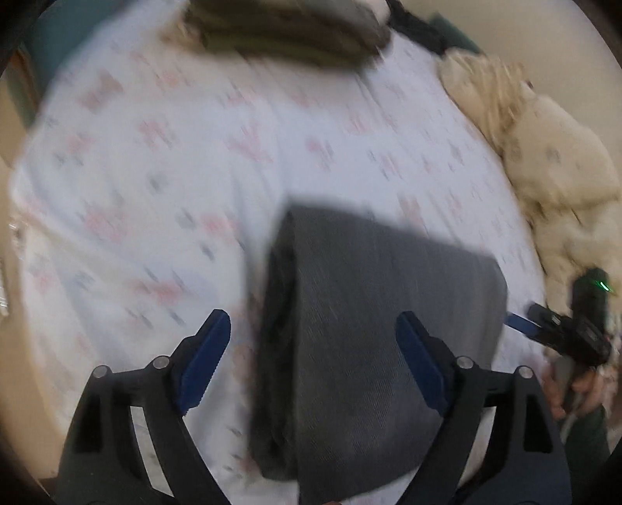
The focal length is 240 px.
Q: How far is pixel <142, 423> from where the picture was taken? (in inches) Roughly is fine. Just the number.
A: 5
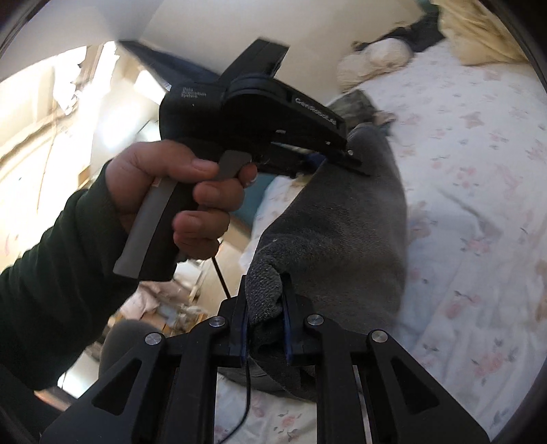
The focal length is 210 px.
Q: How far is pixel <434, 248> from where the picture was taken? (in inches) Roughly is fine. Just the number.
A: 8
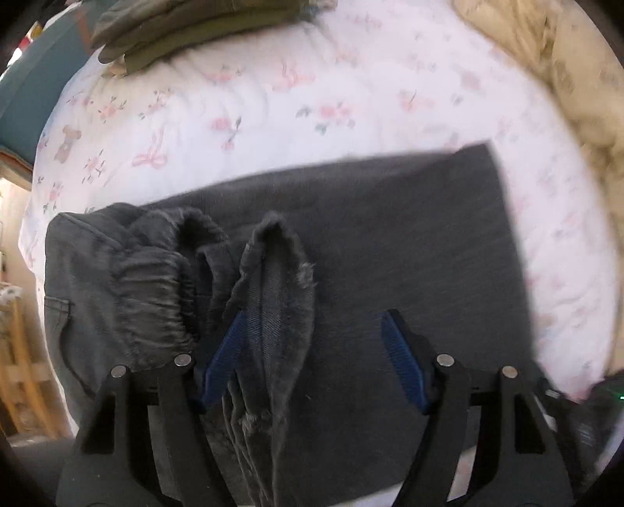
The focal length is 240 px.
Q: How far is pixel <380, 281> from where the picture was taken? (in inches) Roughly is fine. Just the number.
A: 7
